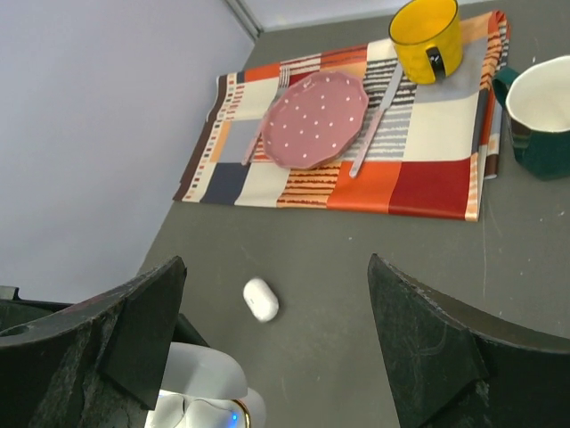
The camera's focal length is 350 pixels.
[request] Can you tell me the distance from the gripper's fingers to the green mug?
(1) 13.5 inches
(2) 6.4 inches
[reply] (1)
